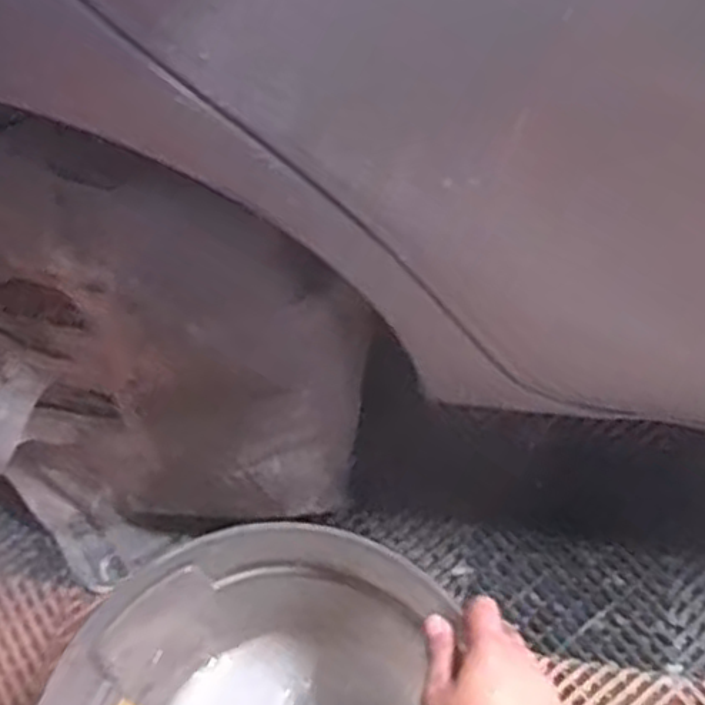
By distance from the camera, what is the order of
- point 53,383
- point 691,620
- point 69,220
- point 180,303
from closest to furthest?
point 69,220 → point 180,303 → point 53,383 → point 691,620

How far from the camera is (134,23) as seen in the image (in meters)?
0.407

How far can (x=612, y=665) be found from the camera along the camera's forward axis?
88.8cm

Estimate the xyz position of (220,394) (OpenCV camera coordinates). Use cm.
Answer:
(-10.4, 3.2, 73.0)

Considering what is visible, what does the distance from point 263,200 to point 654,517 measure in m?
0.574

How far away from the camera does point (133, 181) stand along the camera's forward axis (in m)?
0.565

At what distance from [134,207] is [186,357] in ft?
0.498

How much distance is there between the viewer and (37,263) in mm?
597

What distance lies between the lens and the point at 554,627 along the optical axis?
2.974 feet

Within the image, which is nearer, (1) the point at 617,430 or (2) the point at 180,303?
(2) the point at 180,303

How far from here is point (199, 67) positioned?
16.69 inches

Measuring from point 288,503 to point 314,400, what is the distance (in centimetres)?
16.4

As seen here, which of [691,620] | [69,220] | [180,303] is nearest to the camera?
[69,220]

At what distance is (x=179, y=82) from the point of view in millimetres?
428

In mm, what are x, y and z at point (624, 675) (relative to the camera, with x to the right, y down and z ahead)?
(250, 296, 881)

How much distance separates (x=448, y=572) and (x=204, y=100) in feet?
2.076

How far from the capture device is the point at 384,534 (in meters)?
0.970

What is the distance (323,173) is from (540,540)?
0.579m

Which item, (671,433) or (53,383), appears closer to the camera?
(53,383)

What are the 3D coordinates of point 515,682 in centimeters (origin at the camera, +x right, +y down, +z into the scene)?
(9.9, 20.0, 58.1)

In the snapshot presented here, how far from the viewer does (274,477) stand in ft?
2.685

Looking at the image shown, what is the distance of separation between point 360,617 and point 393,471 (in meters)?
0.198

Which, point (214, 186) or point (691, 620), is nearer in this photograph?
point (214, 186)
